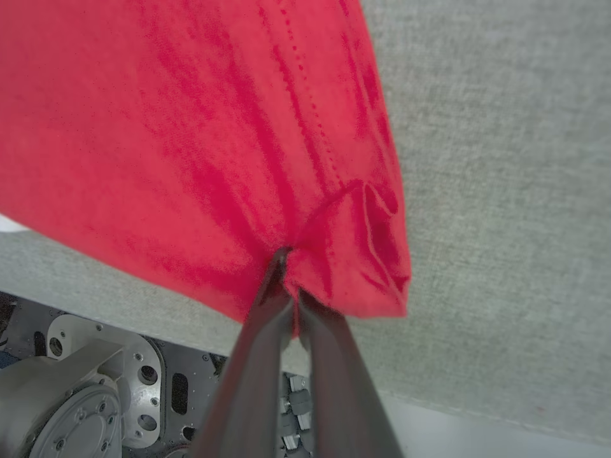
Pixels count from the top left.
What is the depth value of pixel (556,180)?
Roughly 7.8 cm
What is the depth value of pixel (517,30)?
Roughly 7.0 cm
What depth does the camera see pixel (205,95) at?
Roughly 8.6 cm
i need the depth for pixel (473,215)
Roughly 8.5 cm
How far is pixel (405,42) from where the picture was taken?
Roughly 7.4 cm
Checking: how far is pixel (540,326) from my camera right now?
Roughly 9.0 cm
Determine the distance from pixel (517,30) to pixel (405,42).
Roughly 2.4 cm
